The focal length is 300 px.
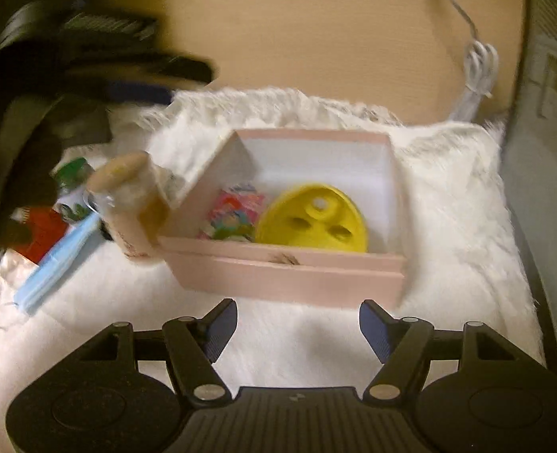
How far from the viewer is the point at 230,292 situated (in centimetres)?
25.8

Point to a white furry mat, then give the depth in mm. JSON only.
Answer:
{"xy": [453, 220], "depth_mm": 290}

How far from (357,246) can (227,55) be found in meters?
0.345

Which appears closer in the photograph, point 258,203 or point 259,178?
point 258,203

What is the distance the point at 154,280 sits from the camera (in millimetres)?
283

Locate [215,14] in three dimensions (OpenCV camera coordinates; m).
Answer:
(-0.098, -0.310, 0.347)

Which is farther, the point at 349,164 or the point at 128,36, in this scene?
the point at 349,164

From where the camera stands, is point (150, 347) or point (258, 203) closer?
point (150, 347)

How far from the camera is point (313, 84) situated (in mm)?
389

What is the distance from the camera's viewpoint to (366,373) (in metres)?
0.196

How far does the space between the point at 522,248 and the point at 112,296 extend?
423 millimetres

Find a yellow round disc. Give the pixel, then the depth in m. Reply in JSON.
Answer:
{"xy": [313, 224], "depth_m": 0.263}

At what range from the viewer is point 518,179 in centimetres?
24.3

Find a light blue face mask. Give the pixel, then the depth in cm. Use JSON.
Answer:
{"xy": [54, 264], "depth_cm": 28.5}

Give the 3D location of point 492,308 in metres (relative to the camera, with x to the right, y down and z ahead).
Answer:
(0.193, 0.074, 0.210)

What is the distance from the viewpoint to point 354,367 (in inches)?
7.88

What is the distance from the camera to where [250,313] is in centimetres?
24.6

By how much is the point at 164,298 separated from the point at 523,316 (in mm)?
330

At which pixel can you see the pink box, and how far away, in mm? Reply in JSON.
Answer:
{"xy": [293, 280], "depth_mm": 226}

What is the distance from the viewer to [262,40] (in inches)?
14.28

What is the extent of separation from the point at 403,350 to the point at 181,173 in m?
0.395

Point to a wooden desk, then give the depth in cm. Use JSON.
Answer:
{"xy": [333, 45], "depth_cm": 34.3}
